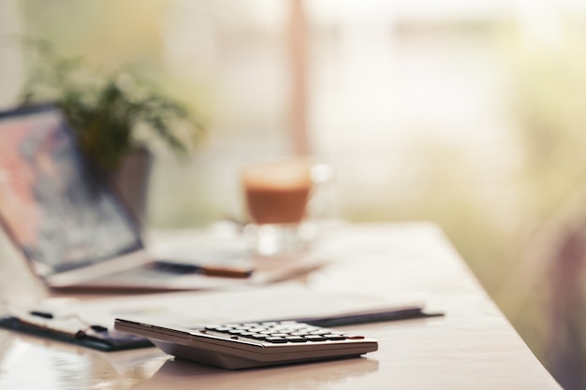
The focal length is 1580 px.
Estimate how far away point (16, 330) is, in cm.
130.0
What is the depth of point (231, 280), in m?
1.49
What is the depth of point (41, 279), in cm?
147.8
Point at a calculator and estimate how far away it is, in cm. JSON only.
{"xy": [251, 342], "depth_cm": 114.2}
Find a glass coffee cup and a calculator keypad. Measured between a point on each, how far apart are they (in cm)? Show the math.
Glass coffee cup: pixel (284, 203), depth ~ 171.5 cm
Calculator keypad: pixel (277, 332), depth ~ 117.4 cm
Gap across the image ~ 9.3 cm
Depth gap = 171.5 - 117.4 = 54.1 cm
Distance = sqrt(gap across the image**2 + depth gap**2) = sqrt(9.3**2 + 54.1**2) = 54.9 cm
